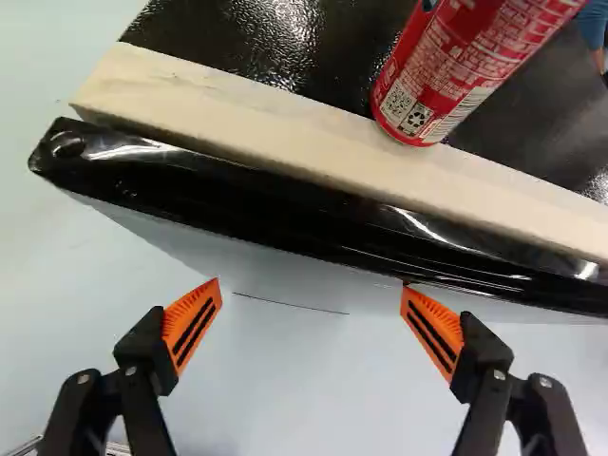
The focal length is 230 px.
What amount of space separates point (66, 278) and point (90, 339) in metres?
0.209

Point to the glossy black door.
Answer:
(238, 203)

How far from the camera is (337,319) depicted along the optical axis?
89.5cm

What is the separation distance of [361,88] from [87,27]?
1652 millimetres

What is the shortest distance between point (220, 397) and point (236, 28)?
89.1 cm

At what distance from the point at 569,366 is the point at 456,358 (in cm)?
163.8

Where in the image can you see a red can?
[442,81]

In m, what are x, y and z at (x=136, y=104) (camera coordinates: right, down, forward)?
(-0.096, -0.072, 0.122)

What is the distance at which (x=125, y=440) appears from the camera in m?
0.609

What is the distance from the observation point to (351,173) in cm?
13.9

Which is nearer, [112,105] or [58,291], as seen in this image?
[112,105]

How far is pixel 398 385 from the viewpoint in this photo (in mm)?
869

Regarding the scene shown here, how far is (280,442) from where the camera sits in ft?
2.351

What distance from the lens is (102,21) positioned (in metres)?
1.040

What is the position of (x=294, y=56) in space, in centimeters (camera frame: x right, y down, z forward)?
(-1.3, -13.2, 16.5)

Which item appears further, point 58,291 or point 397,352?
point 397,352

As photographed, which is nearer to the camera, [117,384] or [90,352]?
[117,384]

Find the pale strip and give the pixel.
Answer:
(256, 123)

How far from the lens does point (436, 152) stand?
0.510 feet

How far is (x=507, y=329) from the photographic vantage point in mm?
1057
